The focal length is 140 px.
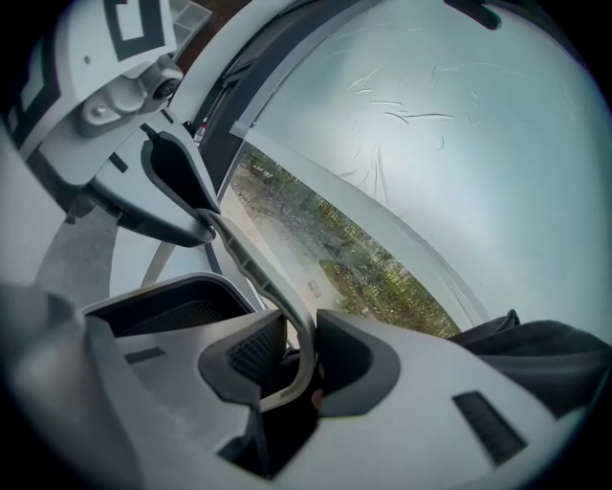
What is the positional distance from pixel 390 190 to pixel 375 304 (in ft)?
0.914

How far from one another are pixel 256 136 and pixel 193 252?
0.447 m

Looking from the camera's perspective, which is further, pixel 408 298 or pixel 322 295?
pixel 322 295

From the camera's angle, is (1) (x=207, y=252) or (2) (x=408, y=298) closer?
(2) (x=408, y=298)

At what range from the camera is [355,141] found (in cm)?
23.1

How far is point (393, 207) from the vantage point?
198mm

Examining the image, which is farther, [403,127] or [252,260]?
[403,127]

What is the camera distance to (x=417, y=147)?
17.0cm

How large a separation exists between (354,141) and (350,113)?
0.249 ft

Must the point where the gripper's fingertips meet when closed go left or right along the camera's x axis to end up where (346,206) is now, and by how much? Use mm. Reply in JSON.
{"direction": "right", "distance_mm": 82}

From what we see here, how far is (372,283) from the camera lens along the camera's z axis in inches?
12.98

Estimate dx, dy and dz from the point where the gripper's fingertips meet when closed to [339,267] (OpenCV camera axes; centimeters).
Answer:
(10.9, 2.6, 29.1)

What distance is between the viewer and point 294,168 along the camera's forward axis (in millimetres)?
317

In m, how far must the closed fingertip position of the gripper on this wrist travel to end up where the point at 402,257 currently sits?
0.178

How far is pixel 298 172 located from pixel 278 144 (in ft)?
0.448

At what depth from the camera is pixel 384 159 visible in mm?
202

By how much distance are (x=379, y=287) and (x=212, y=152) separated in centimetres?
70.4

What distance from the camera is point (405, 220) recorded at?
188mm

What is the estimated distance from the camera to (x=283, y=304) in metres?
0.095

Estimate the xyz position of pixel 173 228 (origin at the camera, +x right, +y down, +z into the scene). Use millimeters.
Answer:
(-84, -7, 74)

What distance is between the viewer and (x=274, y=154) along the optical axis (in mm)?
361

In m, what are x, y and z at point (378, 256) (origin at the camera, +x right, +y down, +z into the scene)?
(0.166, 0.039, 0.301)

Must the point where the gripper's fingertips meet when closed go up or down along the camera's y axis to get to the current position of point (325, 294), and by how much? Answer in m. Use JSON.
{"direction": "down", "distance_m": 0.117}

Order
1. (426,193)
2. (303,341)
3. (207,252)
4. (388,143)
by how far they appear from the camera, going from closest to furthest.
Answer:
(303,341) → (426,193) → (388,143) → (207,252)

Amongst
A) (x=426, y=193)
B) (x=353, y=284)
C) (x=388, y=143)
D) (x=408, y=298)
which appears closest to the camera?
(x=426, y=193)

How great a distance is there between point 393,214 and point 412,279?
150 mm

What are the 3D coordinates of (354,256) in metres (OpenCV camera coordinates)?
(0.131, 0.045, 0.360)
